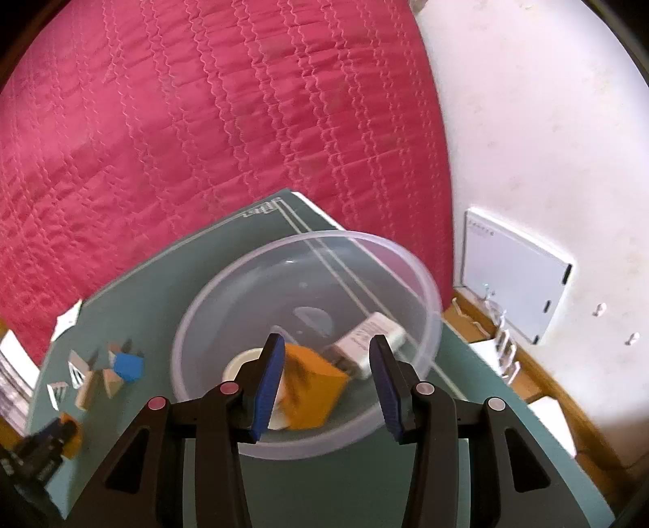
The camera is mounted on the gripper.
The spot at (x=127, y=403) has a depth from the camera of 18 cm.
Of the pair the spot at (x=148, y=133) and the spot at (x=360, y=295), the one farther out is the spot at (x=148, y=133).
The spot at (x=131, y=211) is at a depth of 43 cm.
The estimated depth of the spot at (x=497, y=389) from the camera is 13 cm.
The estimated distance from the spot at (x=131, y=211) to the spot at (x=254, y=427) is 59 cm.
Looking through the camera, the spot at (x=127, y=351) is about 25 cm away.
